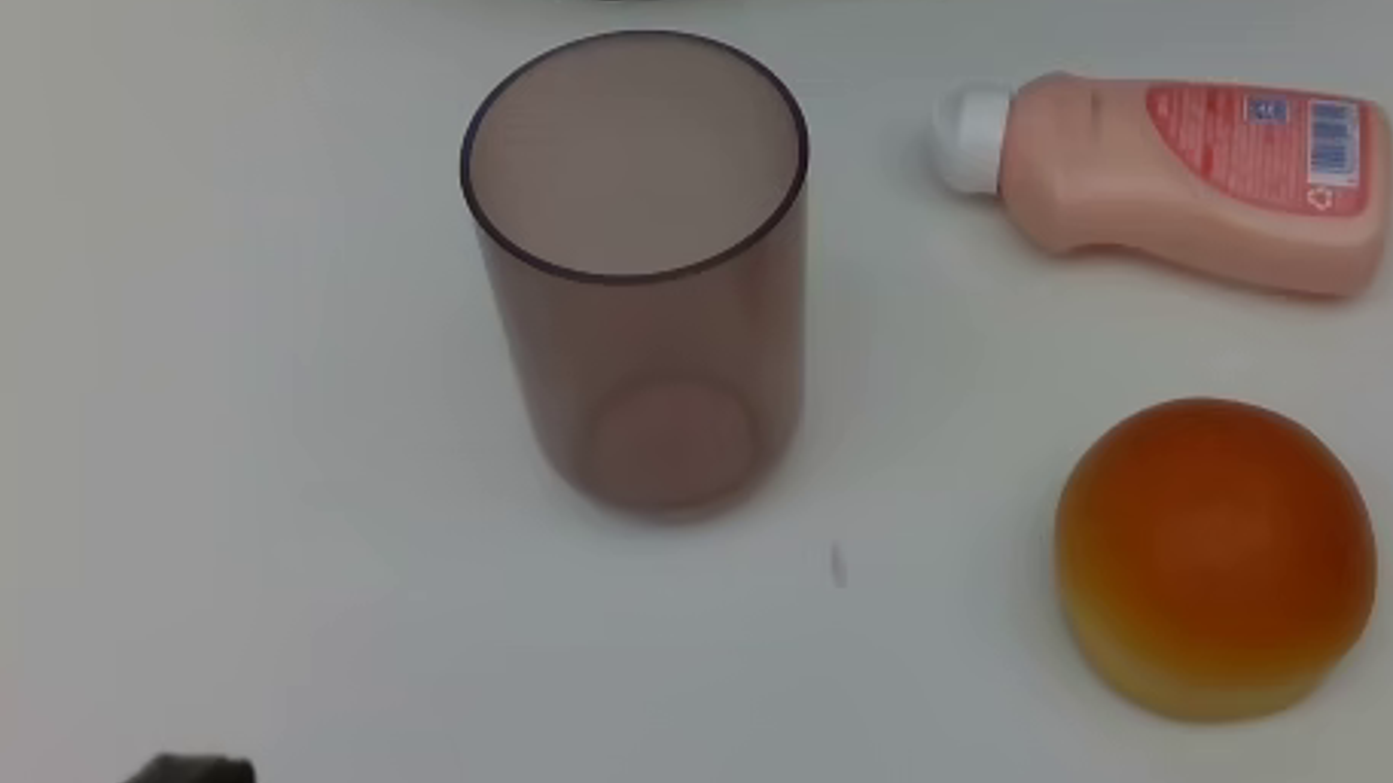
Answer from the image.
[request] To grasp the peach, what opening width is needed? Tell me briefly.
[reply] Somewhere near 6.6 centimetres.
